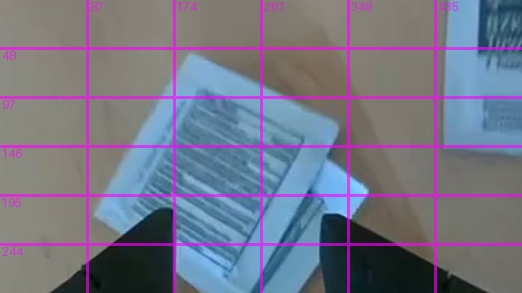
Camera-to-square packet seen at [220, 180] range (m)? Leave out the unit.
0.137
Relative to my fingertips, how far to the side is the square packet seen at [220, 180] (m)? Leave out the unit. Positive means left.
+0.007
